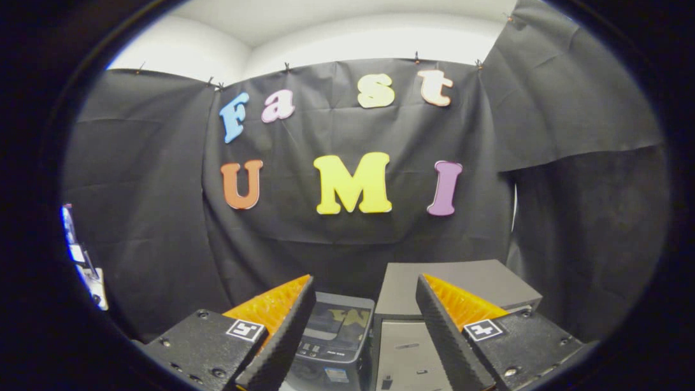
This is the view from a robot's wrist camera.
Give me the depth of the small dark washing machine at x=332, y=348. I need it in cm.
42 centimeters.
What's the range from the camera to the point at x=415, y=243? I need it in cm.
91 centimeters.
Hey, which is nearer the camera, the point at x=262, y=92 or the point at x=480, y=95?
The point at x=480, y=95.
Which object lies further away from the lens, the point at x=492, y=149 or the point at x=269, y=170?
The point at x=269, y=170.
Range to the point at x=320, y=62? I need it in cm.
104 centimeters.
How far back from the lens is the point at x=513, y=160? I need it in cm.
64 centimeters.
how far between the small dark washing machine at x=332, y=348 and the point at x=262, y=92
I need it in cm.
152 centimeters.
